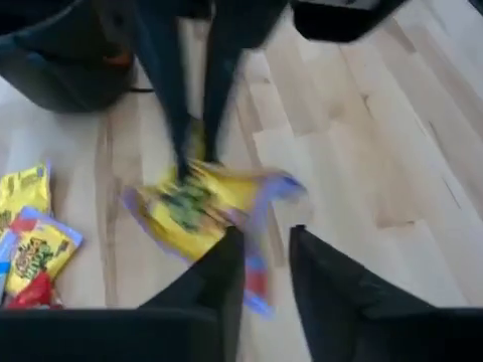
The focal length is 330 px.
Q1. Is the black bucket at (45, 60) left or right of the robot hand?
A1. Left

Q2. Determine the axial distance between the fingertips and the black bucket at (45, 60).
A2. 0.251 m

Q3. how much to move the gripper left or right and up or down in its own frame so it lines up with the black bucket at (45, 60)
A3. 0.205 m to the left and 0.061 m up

